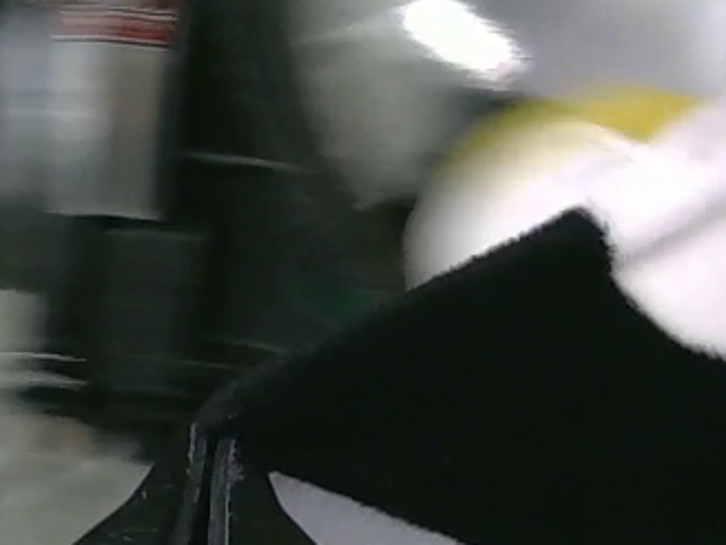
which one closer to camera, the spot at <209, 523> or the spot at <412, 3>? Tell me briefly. I'd say the spot at <209, 523>.
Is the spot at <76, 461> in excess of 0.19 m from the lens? Yes
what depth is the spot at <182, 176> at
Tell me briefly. Depth: 0.157 m.
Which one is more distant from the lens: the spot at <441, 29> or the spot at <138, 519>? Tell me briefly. The spot at <441, 29> lies farther out.
